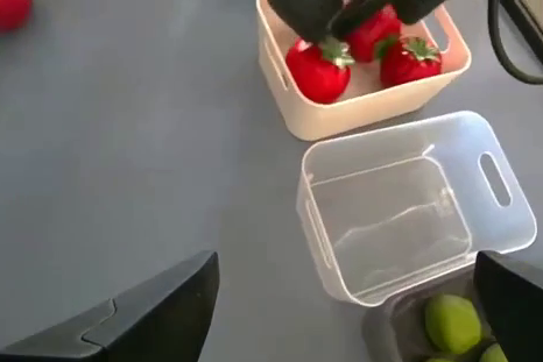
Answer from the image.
| the opaque white basket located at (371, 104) side relative to gripper (left/right) | Right. |
| the lime located at (453, 324) L/R of the jaws | Right. |
| pre-approach TCP alignment for the glossy red tomato located at (318, 63) | 1.3 cm left, 6.0 cm up. |
| Vertical fingertip aim correction toward the lime located at (453, 324) (wrist cam) | Down. |
| the glossy red tomato located at (318, 63) depth along approach from the gripper tips | 29.1 cm. |
| the opaque white basket depth from viewpoint | 36.7 cm. |
